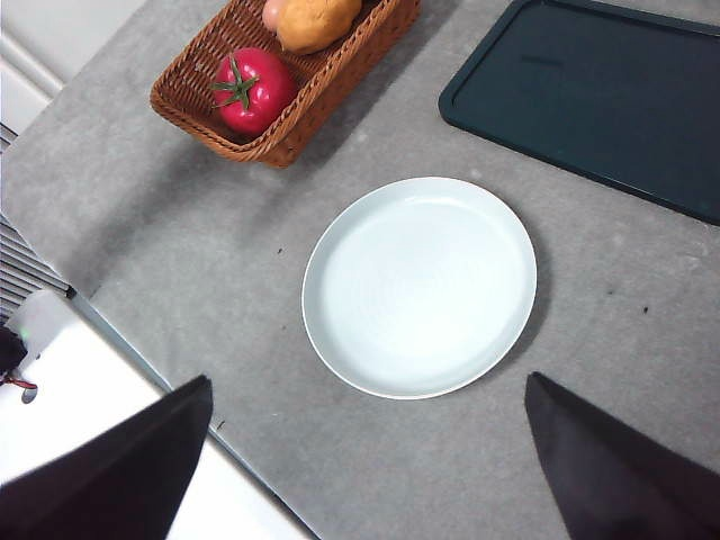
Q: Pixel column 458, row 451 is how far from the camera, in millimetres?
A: Roughly 344 mm.
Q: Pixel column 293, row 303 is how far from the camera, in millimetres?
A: Roughly 440 mm.
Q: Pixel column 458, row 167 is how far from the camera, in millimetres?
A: Roughly 443 mm.
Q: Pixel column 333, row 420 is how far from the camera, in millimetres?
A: Roughly 383 mm.
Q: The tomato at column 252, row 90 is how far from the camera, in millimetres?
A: Roughly 488 mm.
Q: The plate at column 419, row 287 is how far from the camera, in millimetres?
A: Roughly 402 mm.
